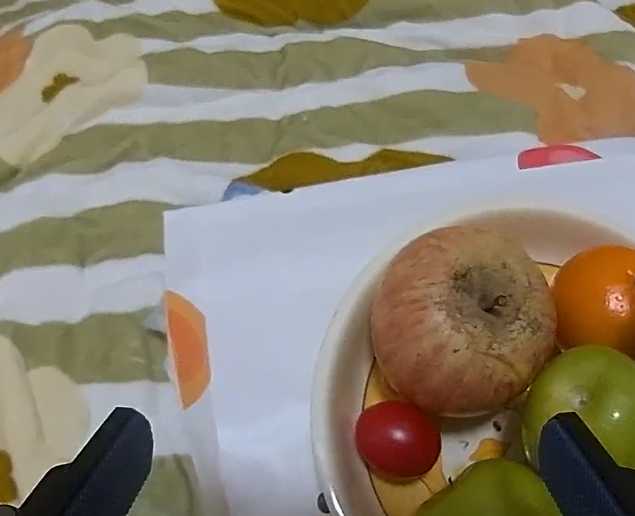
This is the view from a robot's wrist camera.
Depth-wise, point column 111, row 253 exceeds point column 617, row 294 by 32.1cm.
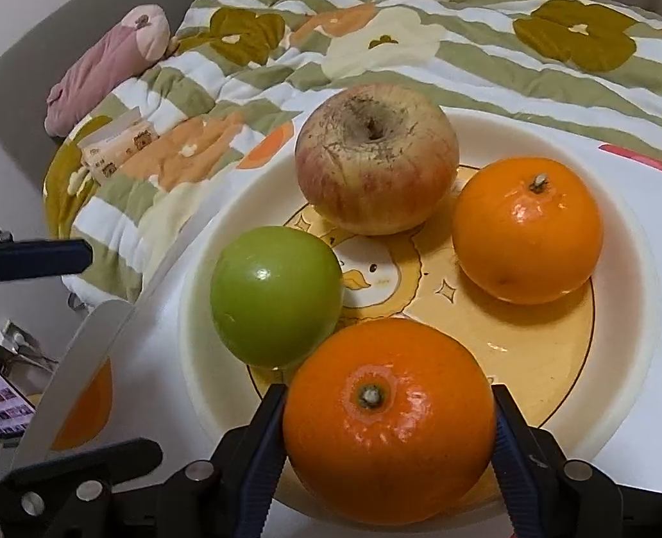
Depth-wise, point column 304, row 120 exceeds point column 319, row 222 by 8.1cm.
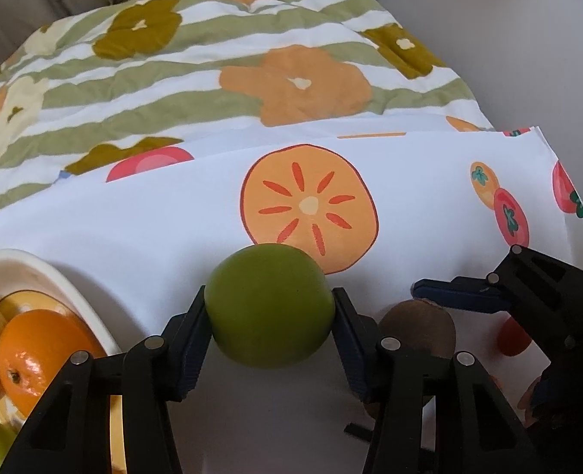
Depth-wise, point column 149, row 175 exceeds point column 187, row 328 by 6.9cm.
